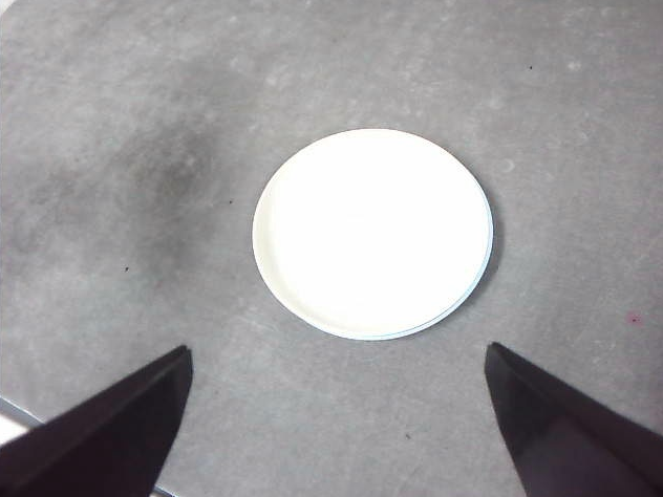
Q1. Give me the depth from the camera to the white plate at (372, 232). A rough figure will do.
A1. around 17 inches

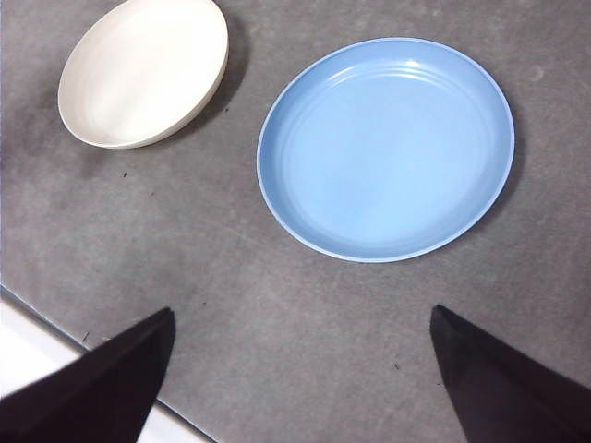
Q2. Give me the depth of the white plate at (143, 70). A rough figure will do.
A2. around 18 inches

